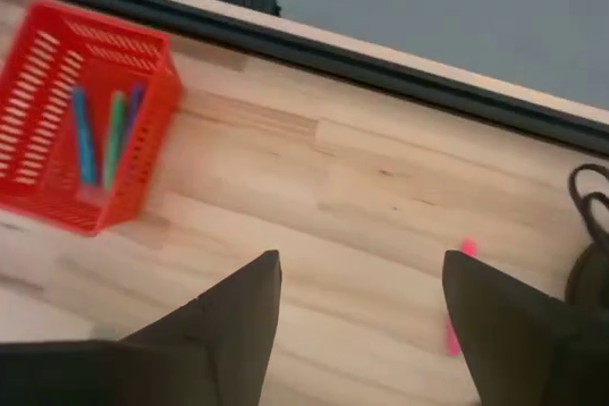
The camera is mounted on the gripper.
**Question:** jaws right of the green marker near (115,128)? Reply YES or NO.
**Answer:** YES

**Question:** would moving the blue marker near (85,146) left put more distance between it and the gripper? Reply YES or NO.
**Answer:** YES

